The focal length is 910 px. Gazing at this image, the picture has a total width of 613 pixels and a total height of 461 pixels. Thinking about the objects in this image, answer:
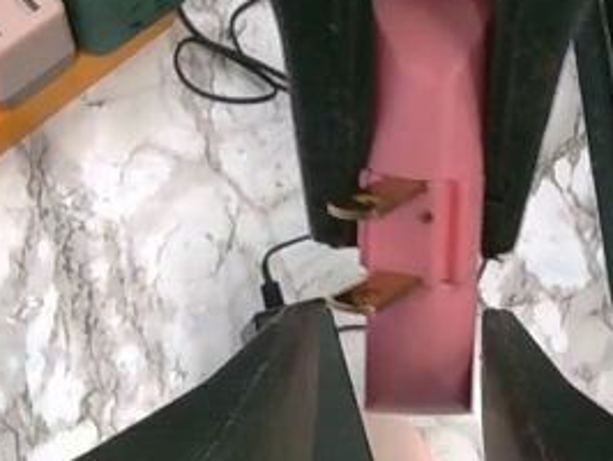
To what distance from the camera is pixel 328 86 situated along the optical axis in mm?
112

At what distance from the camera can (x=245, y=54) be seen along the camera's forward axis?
456mm

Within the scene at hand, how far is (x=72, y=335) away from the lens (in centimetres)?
40.7

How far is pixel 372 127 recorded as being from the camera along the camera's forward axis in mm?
119

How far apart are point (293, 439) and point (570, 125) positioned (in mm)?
374

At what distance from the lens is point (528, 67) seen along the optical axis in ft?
0.357

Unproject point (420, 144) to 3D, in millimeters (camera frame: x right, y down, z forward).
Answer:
(15, -11, 116)

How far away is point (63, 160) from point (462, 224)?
1.101ft

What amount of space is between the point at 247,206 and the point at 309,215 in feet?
1.005

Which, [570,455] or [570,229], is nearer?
[570,455]

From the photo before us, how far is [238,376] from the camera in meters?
0.116

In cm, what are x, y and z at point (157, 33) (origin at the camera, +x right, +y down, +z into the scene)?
(-7.0, -9.5, 44.7)

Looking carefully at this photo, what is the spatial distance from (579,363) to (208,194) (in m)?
0.198

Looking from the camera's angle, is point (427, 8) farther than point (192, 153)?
No

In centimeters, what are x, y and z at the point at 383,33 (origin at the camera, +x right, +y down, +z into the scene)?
(1.0, -2.5, 11.5)

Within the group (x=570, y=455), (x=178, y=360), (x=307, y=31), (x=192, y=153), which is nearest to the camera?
(x=570, y=455)

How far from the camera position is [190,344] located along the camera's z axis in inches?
16.26

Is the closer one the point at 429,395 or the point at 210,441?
the point at 210,441

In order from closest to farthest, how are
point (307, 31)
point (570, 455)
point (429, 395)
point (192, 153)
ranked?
point (570, 455), point (307, 31), point (429, 395), point (192, 153)

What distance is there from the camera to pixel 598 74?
486 mm

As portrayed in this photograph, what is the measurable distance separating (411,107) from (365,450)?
0.245 metres

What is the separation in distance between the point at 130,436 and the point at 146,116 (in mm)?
355

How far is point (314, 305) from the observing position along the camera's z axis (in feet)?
1.153
